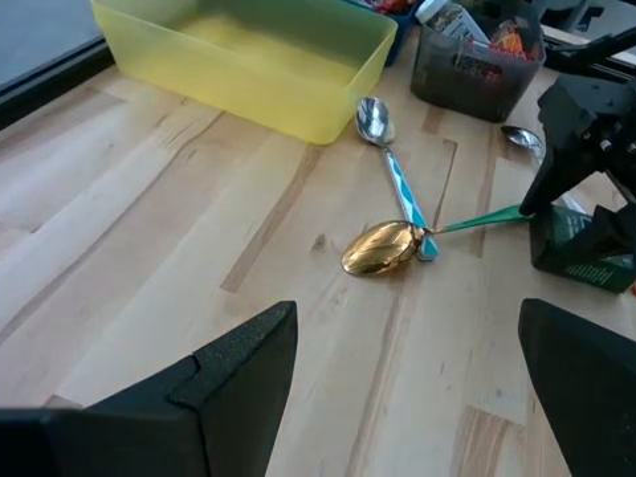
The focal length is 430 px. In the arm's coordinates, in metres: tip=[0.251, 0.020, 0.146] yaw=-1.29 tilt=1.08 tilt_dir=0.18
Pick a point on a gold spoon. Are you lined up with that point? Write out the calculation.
Gold spoon: at (387, 244)
Spot straight below the gripper: (333, 476)
Offset right in the image ~ 0.028 m
Offset up in the image ~ 0.154 m
Image right, in the arm's axes = (cos(yaw), sin(yaw)) = (cos(-1.29), sin(-1.29)) = (0.277, -0.961)
Image up, in the arm's axes = (-sin(yaw), cos(yaw)) = (0.961, 0.277)
Move = offset right * image right + offset up * image up = 0.028 * (0.277, -0.961) + 0.154 * (0.961, 0.277) = (0.156, 0.016) m
Target = tip + move = (0.251, 0.020) + (0.156, 0.016) = (0.407, 0.036) m
Length of the move = sqrt(0.156**2 + 0.016**2) = 0.157 m
Lined up (within 0.02 m)? 0.157 >= 0.02, so no
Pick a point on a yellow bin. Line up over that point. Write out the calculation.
Yellow bin: at (213, 51)
Spot straight below the gripper: (333, 476)
Offset right in the image ~ -0.133 m
Offset up in the image ~ 0.312 m
Image right, in the arm's axes = (cos(yaw), sin(yaw)) = (cos(-1.29), sin(-1.29)) = (0.277, -0.961)
Image up, in the arm's axes = (-sin(yaw), cos(yaw)) = (0.961, 0.277)
Move = offset right * image right + offset up * image up = -0.133 * (0.277, -0.961) + 0.312 * (0.961, 0.277) = (0.263, 0.214) m
Target = tip + move = (0.251, 0.020) + (0.263, 0.214) = (0.514, 0.234) m
Length of the move = sqrt(0.263**2 + 0.214**2) = 0.339 m
Lined up before moving (within 0.02 m)? 0.339 >= 0.02, so no
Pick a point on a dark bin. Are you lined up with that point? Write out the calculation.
Dark bin: at (472, 80)
Spot straight below the gripper: (333, 476)
Offset right in the image ~ 0.123 m
Offset up in the image ~ 0.390 m
Image right, in the arm's axes = (cos(yaw), sin(yaw)) = (cos(-1.29), sin(-1.29)) = (0.277, -0.961)
Image up, in the arm's axes = (-sin(yaw), cos(yaw)) = (0.961, 0.277)
Move = offset right * image right + offset up * image up = 0.123 * (0.277, -0.961) + 0.390 * (0.961, 0.277) = (0.409, -0.010) m
Target = tip + move = (0.251, 0.020) + (0.409, -0.010) = (0.660, 0.010) m
Length of the move = sqrt(0.409**2 + (-0.010)**2) = 0.409 m
Lined up (within 0.02 m)? 0.409 >= 0.02, so no
